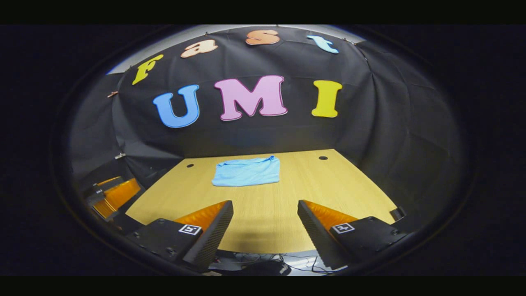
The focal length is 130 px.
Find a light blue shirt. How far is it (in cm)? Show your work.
Location: (256, 171)
Edge pixels: (214, 176), (279, 168)
Span in the image = √((279 - 214)² + (176 - 168)²) = 65 px
True span ≈ 36.3 cm
Distance = focal length · true span / span in the image = 130 · 36.3 / 65 = 72.6 cm
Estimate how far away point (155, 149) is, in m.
0.722
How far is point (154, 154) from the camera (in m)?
0.736
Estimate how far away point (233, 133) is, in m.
0.745
